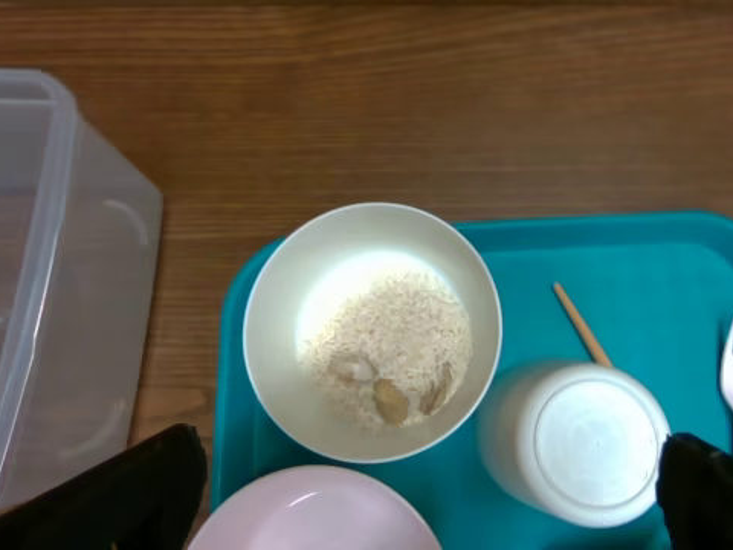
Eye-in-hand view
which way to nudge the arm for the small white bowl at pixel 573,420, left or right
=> right
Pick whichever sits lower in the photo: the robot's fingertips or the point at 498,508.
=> the point at 498,508
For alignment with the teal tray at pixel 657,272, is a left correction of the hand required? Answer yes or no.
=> no
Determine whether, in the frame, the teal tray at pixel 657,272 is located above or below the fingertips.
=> above
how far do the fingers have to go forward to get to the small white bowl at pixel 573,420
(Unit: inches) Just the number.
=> 2.6
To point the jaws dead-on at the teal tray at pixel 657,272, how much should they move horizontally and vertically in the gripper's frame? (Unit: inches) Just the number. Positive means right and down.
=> [4.9, 1.9]
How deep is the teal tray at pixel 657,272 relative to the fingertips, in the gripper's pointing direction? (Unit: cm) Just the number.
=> 17.8
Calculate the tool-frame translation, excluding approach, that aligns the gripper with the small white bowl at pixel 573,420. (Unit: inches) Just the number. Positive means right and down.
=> [2.0, 2.1]
